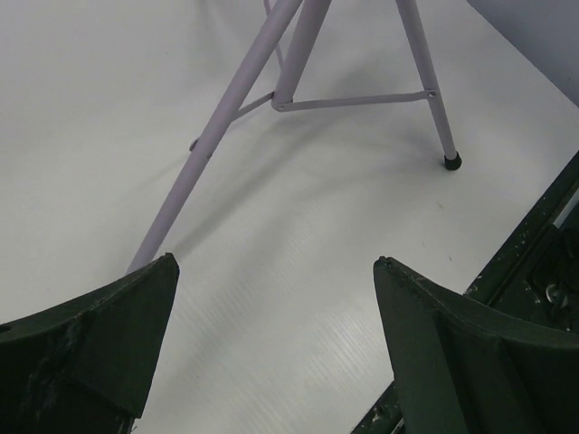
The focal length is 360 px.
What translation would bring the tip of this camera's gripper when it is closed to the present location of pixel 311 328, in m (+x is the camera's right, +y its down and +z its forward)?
(0.025, 0.083, 0.186)

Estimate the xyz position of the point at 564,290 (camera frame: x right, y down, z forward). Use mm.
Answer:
(336, 85, 431)

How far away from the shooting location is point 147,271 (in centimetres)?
12.3

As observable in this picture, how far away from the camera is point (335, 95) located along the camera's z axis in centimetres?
45.8

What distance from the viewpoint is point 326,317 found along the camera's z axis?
1.124ft

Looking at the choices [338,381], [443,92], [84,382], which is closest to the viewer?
[84,382]

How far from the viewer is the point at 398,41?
21.14 inches

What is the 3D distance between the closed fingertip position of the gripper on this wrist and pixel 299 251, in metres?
0.213

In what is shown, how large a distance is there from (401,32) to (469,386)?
593mm

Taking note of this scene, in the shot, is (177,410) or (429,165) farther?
(429,165)

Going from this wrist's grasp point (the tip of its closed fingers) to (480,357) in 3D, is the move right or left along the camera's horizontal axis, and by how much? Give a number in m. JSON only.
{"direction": "right", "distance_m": 0.043}

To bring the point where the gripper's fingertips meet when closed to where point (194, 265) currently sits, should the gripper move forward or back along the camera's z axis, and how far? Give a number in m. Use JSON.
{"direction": "forward", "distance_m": 0.179}

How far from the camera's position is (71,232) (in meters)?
0.310

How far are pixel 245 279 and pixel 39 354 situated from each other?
269mm

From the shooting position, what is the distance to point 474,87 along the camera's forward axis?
0.544m

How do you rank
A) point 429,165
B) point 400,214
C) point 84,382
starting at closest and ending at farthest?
point 84,382 → point 400,214 → point 429,165

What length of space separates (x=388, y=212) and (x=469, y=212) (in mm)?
116

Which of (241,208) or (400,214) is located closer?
(241,208)

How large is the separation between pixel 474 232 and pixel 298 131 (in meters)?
0.248

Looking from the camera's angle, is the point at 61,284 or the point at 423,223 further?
the point at 423,223

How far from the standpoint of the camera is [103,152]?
1.135ft

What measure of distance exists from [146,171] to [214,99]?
0.120 metres

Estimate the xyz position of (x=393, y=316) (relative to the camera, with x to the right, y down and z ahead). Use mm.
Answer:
(36, 33, 125)

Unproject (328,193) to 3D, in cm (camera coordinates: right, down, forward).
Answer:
(4.1, -3.2, 39.8)

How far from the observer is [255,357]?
0.312 metres

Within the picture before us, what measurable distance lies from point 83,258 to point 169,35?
284 millimetres

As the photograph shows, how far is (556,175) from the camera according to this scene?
20.33 inches
